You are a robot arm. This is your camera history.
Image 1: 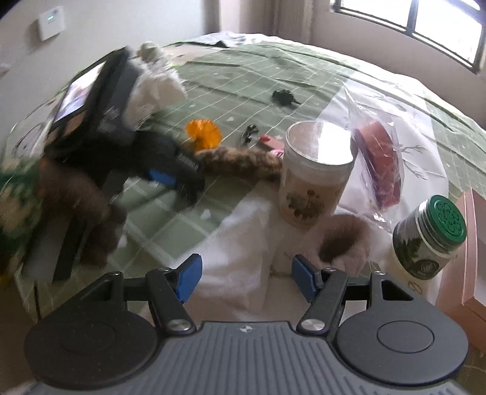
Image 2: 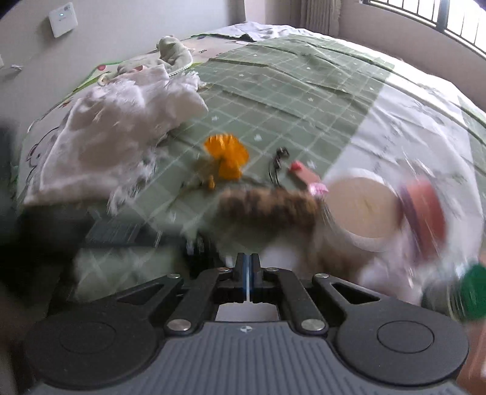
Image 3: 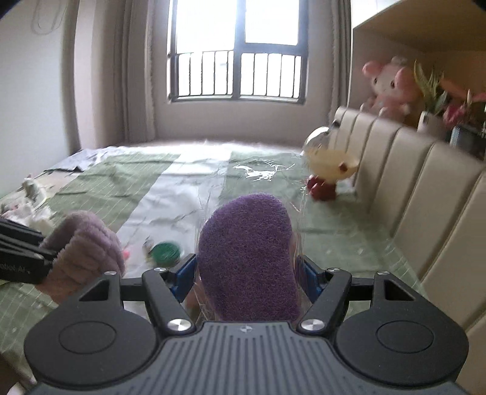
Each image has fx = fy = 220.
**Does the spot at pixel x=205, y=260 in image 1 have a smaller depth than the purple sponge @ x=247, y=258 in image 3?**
Nope

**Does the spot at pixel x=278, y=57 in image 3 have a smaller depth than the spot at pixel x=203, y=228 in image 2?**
Nope

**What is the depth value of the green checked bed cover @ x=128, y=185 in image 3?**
88.5 cm

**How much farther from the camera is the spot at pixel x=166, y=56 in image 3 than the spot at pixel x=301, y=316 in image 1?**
166.2 cm

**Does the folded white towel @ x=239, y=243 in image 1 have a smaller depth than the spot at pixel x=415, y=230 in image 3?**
Yep

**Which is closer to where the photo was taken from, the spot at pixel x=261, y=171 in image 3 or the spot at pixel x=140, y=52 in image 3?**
The spot at pixel x=261, y=171 in image 3

